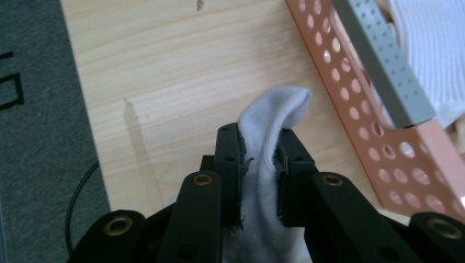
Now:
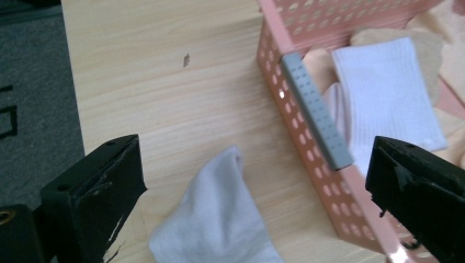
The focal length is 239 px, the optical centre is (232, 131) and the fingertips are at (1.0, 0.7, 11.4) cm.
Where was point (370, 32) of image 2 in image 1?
out of view
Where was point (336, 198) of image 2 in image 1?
[387, 163]
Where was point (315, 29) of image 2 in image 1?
out of view
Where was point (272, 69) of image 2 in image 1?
[308, 8]
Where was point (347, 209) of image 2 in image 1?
[403, 176]
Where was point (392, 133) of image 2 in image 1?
[460, 84]
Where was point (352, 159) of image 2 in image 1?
[433, 112]
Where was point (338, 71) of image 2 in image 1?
[392, 8]
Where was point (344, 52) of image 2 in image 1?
out of view
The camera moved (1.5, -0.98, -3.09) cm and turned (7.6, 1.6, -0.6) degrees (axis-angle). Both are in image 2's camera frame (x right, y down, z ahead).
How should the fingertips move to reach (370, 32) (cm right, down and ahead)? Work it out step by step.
In image 1: out of view, so can't triangulate
Depth by eye ~ 24.3 cm
Right of the camera ~ 14.1 cm
Down from the camera ~ -10.2 cm
Offset = (right, down, depth) - fingertips = (14.1, -10.2, 24.3) - (1.0, 0.7, 11.4) = (13.1, -10.9, 12.9) cm
Between the fingers? no
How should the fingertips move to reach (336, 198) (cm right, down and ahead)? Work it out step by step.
In image 1: (387, 163)
Lens distortion: small
Without the rotation = (387, 163) rotated by (-7.6, -1.6, 0.6) degrees = (381, 197)
Shift in x = 381 - 336 = 45 px
Pixels from centre = 381 - 232 = 149 px
Depth = (focal length * move right - pixels from centre * move ahead) / shift = (239 * 1.5 - 149 * (-3.09)) / 45 = (358.5 - (-460.41)) / 45 = 818.91 / 45 = 18.2 cm
Right of the camera = (x - centre x) * depth / focal length = (336 - 232) * 18.2 / 239 = 7.9 cm
Down from the camera = (y - centre y) * depth / focal length = (198 - 131) * 18.2 / 239 = 5.1 cm
Offset = (right, down, depth) - fingertips = (7.9, 5.1, 18.2) - (1.0, 0.7, 11.4) = (6.9, 4.4, 6.8) cm
Between the fingers? no
